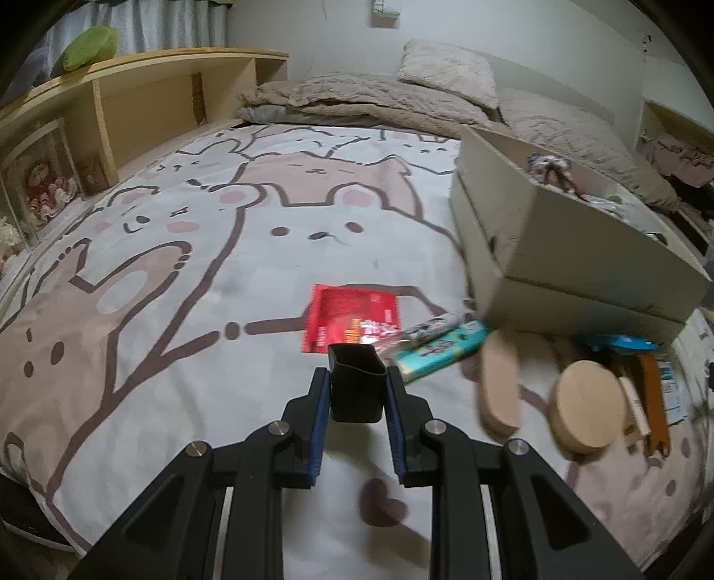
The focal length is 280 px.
**I'm trying to figure out if the small black open-topped holder at column 357, row 383 or the cartoon-bear blanket at column 178, row 249 is closer to the camera. Which?
Options: the cartoon-bear blanket | the small black open-topped holder**
the small black open-topped holder

**State how much farther from the camera the spot at pixel column 346, row 131 is than the teal packet at column 441, row 352.
Options: 27.6cm | 46.4cm | 77.9cm | 16.4cm**
46.4cm

**between the spot at pixel column 317, row 118 and the red packet at column 352, row 319 which is further from camera
Options: the spot at pixel column 317, row 118 | the red packet at column 352, row 319**
the spot at pixel column 317, row 118

